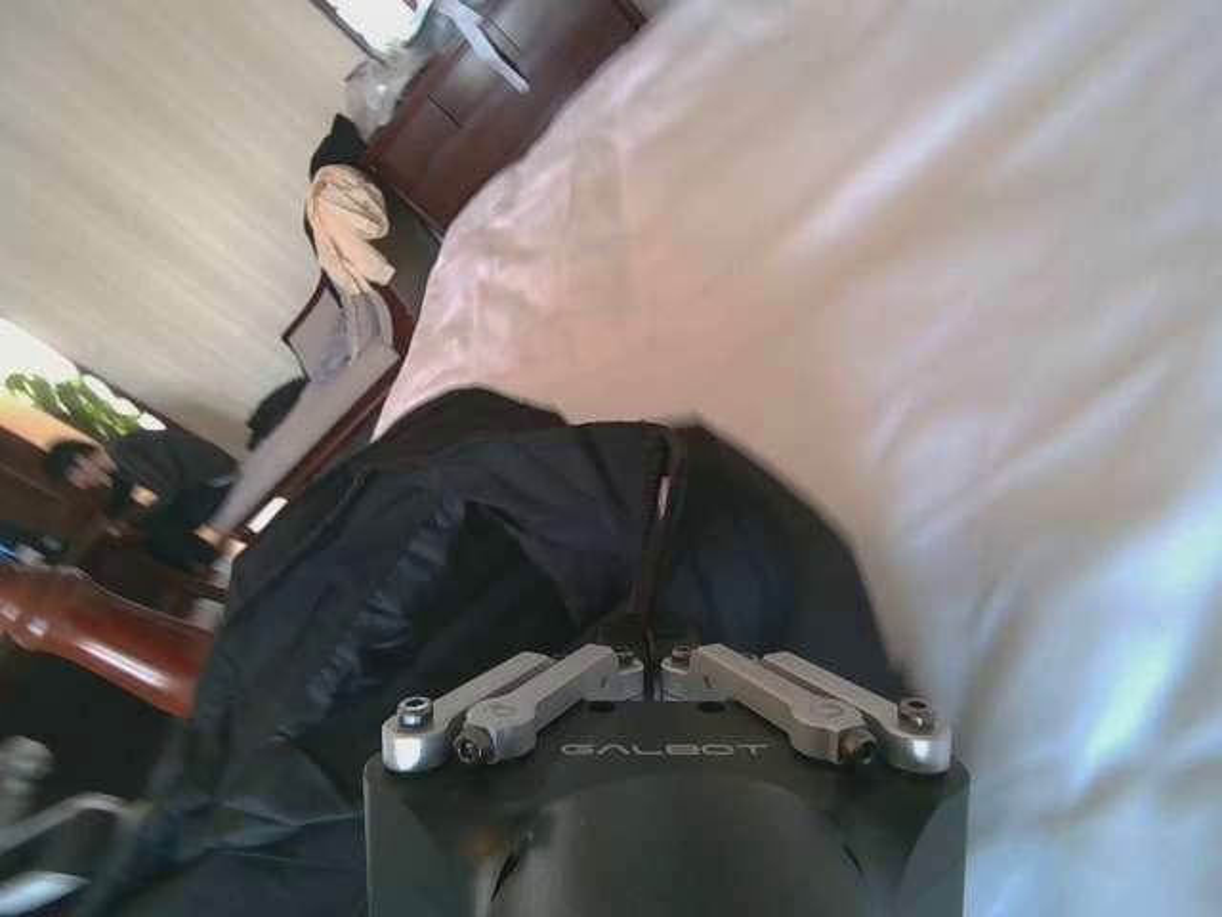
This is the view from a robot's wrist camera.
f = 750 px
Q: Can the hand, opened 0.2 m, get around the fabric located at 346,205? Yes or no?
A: no
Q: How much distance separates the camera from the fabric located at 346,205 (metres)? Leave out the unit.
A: 2.83
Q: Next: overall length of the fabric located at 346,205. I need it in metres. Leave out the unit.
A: 0.48
